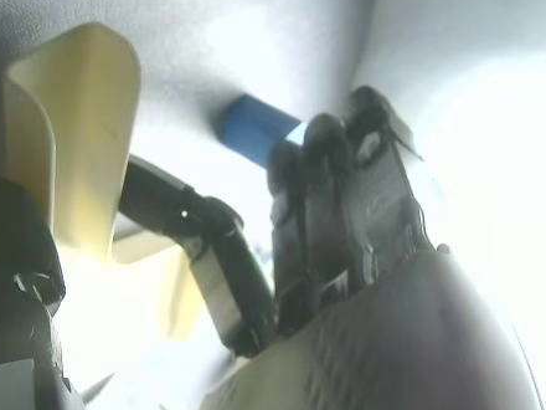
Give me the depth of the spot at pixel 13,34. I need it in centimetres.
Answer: 11.6 centimetres
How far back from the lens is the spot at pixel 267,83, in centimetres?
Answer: 22.5 centimetres
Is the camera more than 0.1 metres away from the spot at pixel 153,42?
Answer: yes
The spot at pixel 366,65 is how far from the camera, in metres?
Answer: 0.299 metres
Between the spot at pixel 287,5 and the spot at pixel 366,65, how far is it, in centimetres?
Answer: 10.9 centimetres
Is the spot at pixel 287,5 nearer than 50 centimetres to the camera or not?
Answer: yes
